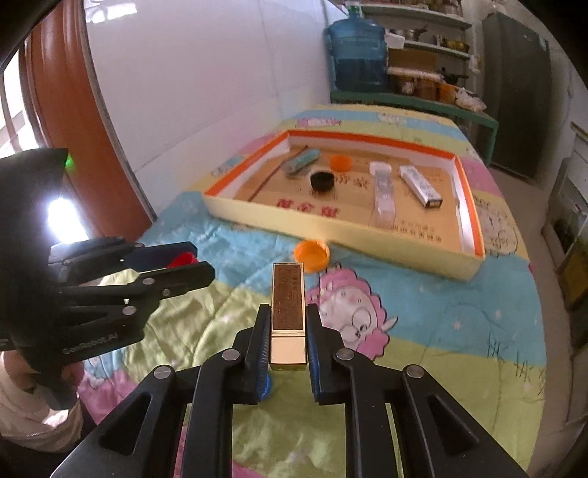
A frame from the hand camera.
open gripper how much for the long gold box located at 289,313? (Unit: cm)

1.7 centimeters

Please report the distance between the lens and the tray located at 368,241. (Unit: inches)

7.2 inches

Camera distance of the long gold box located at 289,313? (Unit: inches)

4.5 inches

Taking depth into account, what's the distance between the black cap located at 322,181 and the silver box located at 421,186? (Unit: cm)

12.4 centimeters

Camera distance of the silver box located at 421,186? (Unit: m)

0.234 meters

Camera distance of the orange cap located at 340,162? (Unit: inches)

11.5 inches

